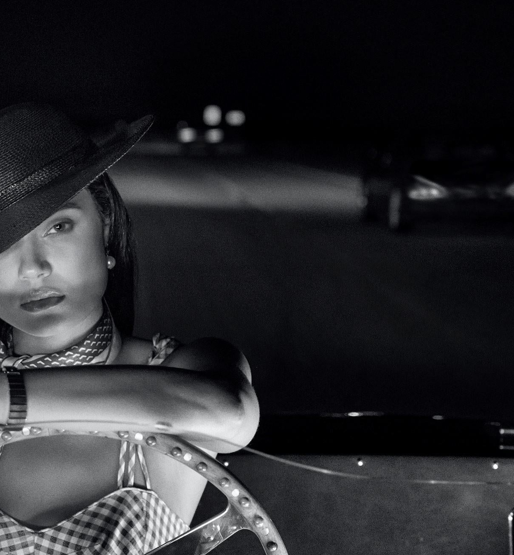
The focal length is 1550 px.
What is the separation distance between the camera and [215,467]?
2319 mm

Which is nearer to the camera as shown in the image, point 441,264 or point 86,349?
point 86,349

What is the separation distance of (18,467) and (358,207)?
27055 mm

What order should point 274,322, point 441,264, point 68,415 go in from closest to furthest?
point 68,415
point 274,322
point 441,264

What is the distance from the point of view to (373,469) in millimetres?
3049

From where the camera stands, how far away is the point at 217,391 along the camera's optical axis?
250 cm

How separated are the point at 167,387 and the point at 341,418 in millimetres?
864

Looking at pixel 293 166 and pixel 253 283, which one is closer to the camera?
pixel 253 283

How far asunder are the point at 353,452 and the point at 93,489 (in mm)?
649

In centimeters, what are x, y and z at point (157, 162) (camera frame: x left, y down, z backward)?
(359, -416, -5597)

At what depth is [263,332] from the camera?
37.4 feet

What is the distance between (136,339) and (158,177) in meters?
39.9

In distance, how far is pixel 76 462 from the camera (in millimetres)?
2627

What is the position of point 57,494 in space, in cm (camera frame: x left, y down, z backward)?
(34, 37, -262)

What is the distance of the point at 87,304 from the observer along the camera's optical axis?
112 inches

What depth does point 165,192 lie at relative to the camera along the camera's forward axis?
33.9 metres

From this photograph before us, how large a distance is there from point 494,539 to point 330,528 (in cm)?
31

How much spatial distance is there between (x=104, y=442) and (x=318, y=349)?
8154 millimetres

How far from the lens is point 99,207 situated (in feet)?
9.93

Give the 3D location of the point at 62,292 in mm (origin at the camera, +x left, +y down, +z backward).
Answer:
(352, 27, -2787)

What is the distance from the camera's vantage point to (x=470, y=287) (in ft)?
51.2

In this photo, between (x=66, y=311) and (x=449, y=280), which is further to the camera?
(x=449, y=280)

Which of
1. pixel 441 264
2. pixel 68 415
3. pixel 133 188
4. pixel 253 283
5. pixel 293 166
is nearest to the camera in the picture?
pixel 68 415
